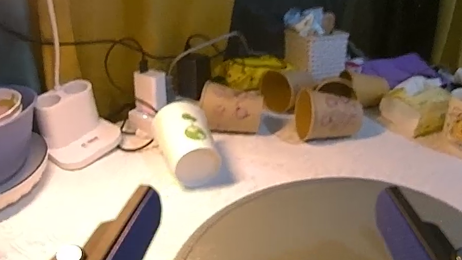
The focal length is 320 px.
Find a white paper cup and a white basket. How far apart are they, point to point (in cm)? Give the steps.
White paper cup: at (183, 131), depth ≈ 33.1 cm
White basket: at (320, 54), depth ≈ 58.4 cm
Gap across the image ≈ 23.0 cm
Depth gap = 58.4 - 33.1 = 25.3 cm
Straight-line distance = √(gap across the image² + depth gap²) = √(23.0² + 25.3²) = 34.2 cm
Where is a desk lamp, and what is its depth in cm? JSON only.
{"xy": [76, 136], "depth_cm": 36.7}
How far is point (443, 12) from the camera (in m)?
1.03
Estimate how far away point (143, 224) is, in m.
0.10
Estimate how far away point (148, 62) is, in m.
0.45
